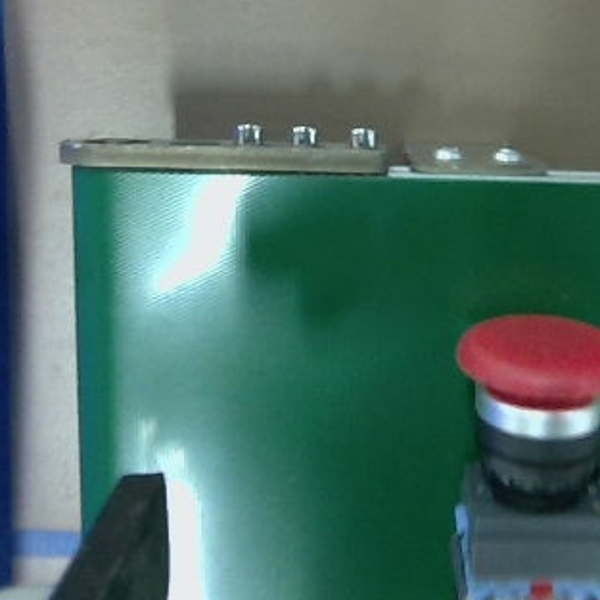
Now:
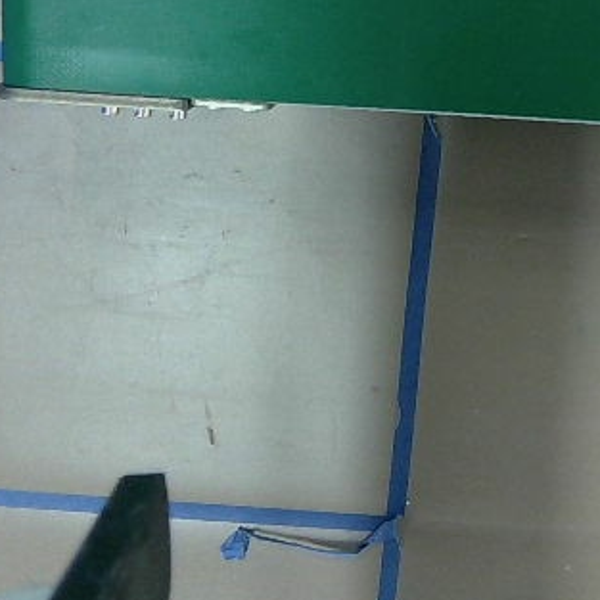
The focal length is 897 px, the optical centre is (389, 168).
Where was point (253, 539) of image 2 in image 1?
out of view
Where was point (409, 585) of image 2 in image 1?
out of view
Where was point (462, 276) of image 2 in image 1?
out of view
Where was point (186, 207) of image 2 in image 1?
out of view
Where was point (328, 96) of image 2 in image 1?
out of view
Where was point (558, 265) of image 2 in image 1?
out of view
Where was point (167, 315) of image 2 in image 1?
out of view
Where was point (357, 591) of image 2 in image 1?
out of view
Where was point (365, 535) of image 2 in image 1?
out of view
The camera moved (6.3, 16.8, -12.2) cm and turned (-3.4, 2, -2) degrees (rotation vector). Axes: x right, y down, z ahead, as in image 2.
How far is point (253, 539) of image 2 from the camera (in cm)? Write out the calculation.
Same point in image 1: out of view, so can't triangulate
Estimated depth ≈ 50.1 cm
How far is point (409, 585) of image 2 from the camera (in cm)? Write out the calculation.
Same point in image 1: out of view, so can't triangulate
Estimated depth ≈ 51.0 cm
